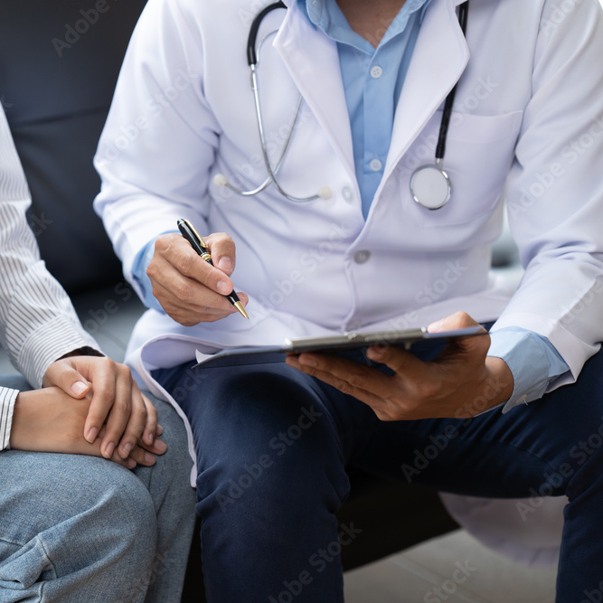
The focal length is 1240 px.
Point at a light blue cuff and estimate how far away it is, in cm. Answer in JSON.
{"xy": [526, 362], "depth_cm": 123.1}
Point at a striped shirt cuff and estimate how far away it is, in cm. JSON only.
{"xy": [51, 347], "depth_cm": 136.5}
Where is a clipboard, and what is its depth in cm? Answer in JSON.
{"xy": [341, 347], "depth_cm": 103.8}
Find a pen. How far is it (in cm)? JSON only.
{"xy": [206, 257], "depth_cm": 123.3}
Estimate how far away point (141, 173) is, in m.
1.44
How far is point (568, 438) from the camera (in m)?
1.24
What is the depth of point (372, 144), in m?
1.36
